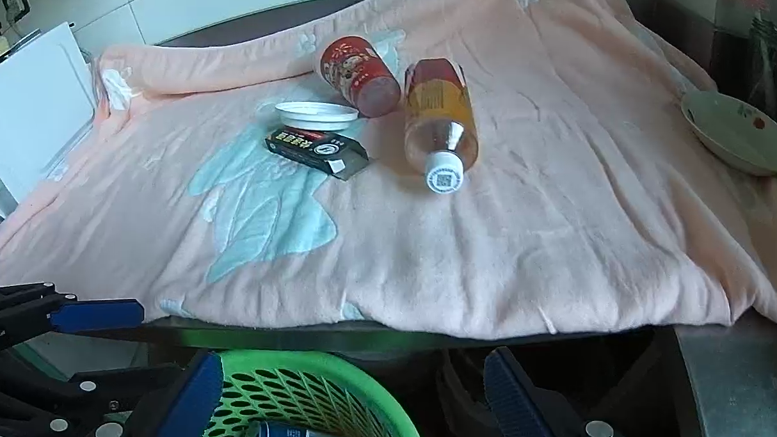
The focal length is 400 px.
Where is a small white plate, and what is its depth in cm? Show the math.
Location: (296, 114)
Edges: (278, 113), (355, 119)
Span in the image = √((355 − 278)² + (119 − 113)²) = 77 px
Actual span ≈ 8.3 cm
Depth = focal length × actual span / span in the image = 400 × 8.3 / 77 = 43.1 cm
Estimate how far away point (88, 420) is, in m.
0.116
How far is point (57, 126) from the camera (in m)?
0.529
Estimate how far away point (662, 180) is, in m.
0.282
